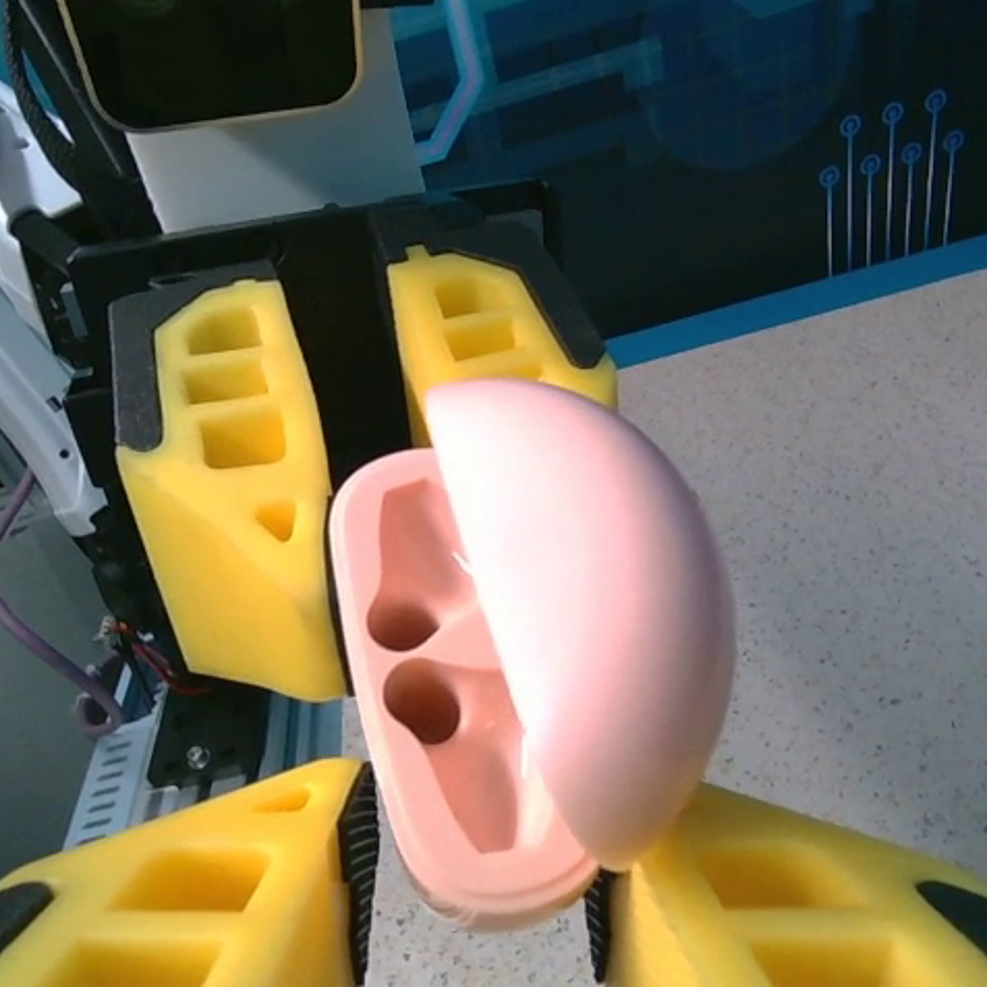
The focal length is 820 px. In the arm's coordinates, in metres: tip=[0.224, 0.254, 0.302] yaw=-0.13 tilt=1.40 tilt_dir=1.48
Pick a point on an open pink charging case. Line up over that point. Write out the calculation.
Open pink charging case: at (523, 614)
Going straight down, the gripper lands at: (475, 799)
Error right in the image ~ 0.012 m
Error up in the image ~ -0.010 m, ignoring height (the point only appears above the landing spot because of the viewpoint)
Image right, in the arm's axes = (cos(yaw), sin(yaw)) = (cos(-0.13), sin(-0.13)) = (0.992, -0.130)
Image up, in the arm's axes = (-sin(yaw), cos(yaw)) = (0.130, 0.992)
Move = error right * image right + error up * image up = 0.012 * (0.992, -0.130) + (-0.010) * (0.130, 0.992) = (0.011, -0.011) m
Goal = tip + move = (0.224, 0.254) + (0.011, -0.011) = (0.235, 0.243) m
Distance to move = sqrt(0.011**2 + (-0.011)**2) = 0.016 m
Lined up to begin with (within 0.02 m)? 0.016 < 0.02, so yes
